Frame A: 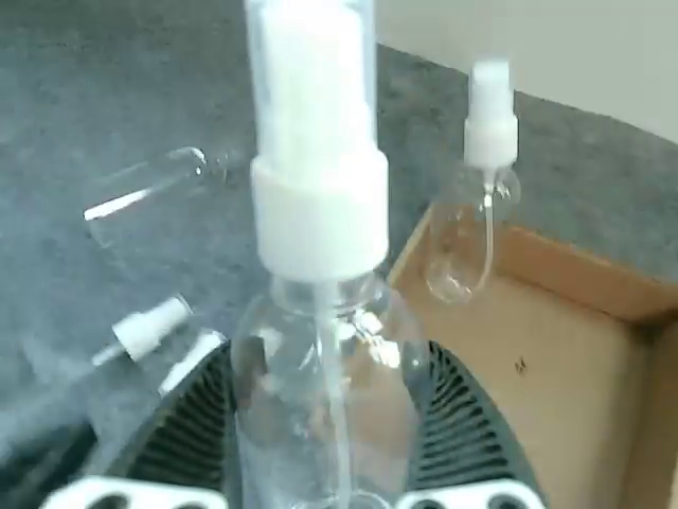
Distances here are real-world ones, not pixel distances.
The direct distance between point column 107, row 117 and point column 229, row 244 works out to 17.3 centimetres.
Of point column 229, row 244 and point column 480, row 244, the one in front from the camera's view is point column 480, row 244.
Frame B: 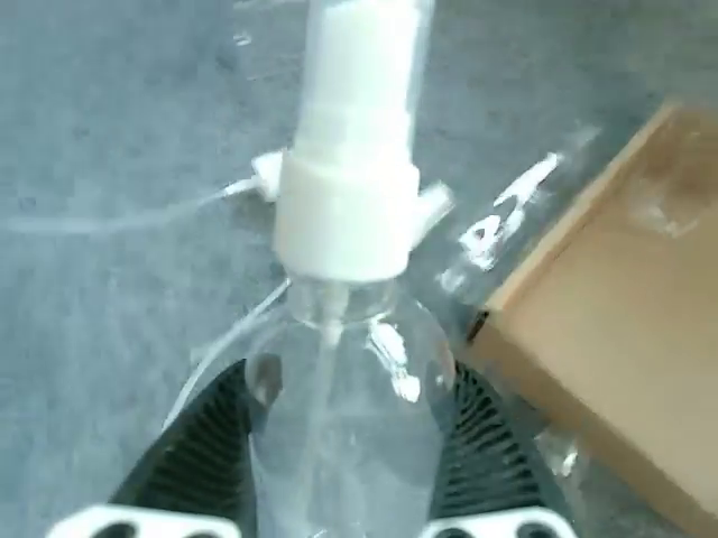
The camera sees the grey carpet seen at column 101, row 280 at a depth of 22.7 centimetres.
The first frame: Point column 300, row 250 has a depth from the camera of 7.7 centimetres.
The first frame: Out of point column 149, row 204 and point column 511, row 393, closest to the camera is point column 511, row 393.
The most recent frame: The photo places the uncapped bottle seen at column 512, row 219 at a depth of 24.7 centimetres.
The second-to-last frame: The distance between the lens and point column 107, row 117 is 39.1 centimetres.
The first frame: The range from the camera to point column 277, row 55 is 6.8 centimetres.
